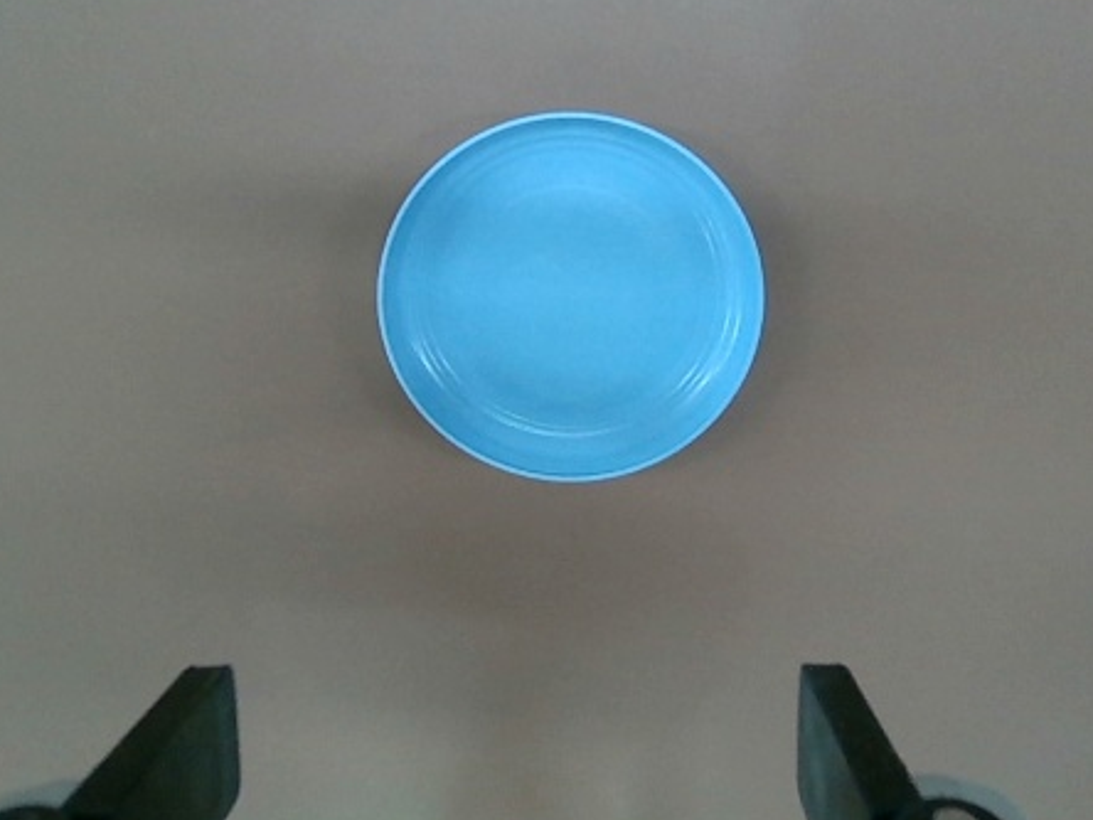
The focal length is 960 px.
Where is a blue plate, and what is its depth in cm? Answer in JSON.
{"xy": [569, 289], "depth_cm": 50.6}
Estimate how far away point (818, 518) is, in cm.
55.7
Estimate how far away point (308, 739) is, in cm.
60.2
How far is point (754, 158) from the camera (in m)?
0.491
